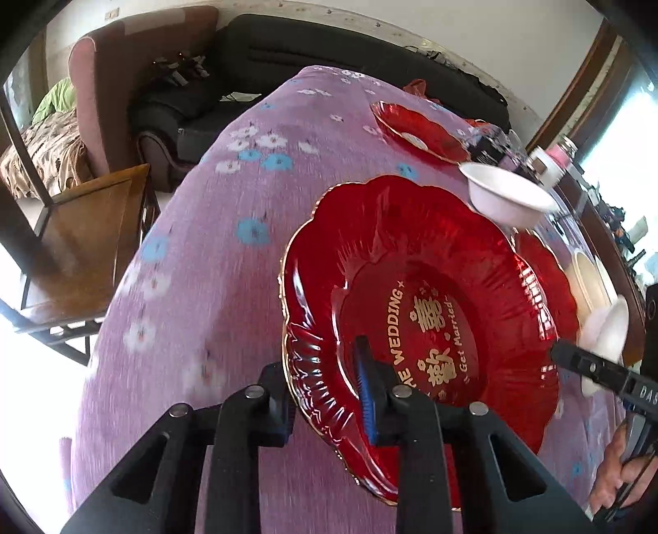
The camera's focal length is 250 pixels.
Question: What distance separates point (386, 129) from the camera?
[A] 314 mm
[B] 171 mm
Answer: [A] 314 mm

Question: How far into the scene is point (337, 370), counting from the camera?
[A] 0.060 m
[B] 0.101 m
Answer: [B] 0.101 m

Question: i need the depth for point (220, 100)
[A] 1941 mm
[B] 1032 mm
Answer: [B] 1032 mm

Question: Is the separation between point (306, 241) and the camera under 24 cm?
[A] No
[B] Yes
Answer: [B] Yes

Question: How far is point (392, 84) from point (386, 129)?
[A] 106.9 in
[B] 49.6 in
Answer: [B] 49.6 in

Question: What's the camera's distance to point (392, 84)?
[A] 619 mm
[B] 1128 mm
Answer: [B] 1128 mm

